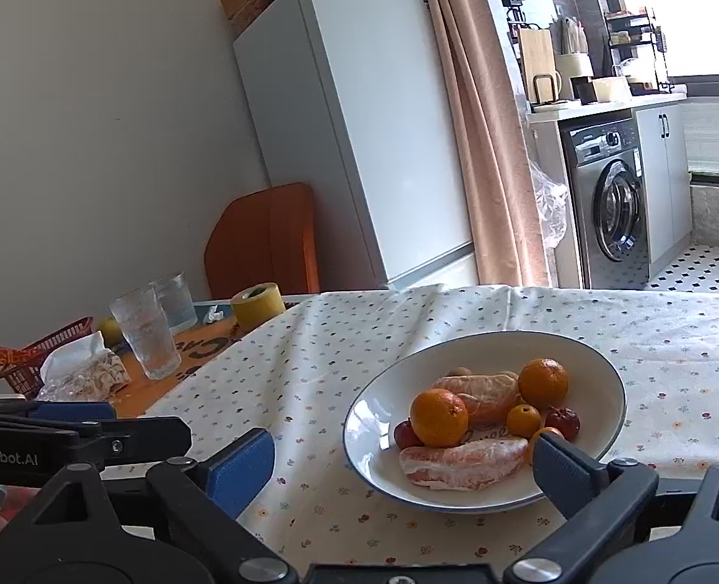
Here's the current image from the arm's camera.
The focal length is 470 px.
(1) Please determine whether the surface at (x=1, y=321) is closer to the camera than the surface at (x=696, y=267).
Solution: yes
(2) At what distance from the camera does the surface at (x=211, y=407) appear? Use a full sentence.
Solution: In this image, the depth of the surface at (x=211, y=407) is roughly 1.6 feet.
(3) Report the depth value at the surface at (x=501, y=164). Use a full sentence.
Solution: The surface at (x=501, y=164) has a depth from the camera of 4.2 feet.
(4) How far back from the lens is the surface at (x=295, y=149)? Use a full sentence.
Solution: The range from the camera to the surface at (x=295, y=149) is 4.3 feet.
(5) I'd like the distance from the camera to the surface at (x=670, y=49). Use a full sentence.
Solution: From the lens, the surface at (x=670, y=49) is about 6.6 feet away.
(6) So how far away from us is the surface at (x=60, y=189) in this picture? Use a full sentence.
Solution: The picture puts the surface at (x=60, y=189) at a depth of 3.9 feet.
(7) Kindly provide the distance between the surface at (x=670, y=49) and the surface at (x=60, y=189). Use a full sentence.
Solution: The distance of the surface at (x=670, y=49) from the surface at (x=60, y=189) is about 9.9 feet.
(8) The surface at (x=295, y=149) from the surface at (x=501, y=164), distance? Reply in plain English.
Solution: Straight-line distance, the surface at (x=295, y=149) to the surface at (x=501, y=164): 2.0 feet.
